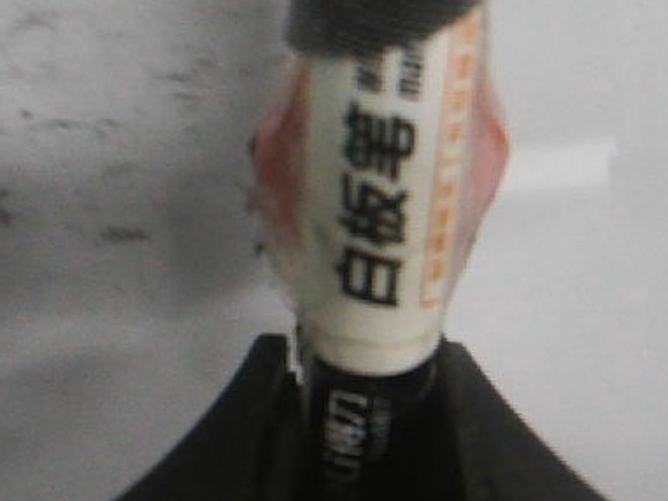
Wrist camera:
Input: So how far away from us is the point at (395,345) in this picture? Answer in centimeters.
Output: approximately 9.1 cm
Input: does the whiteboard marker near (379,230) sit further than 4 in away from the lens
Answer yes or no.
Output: no
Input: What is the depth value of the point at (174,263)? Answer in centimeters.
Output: approximately 15.1 cm
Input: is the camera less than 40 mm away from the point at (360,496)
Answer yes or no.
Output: no
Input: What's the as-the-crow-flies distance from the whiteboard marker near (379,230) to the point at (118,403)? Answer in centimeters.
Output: approximately 11.1 cm
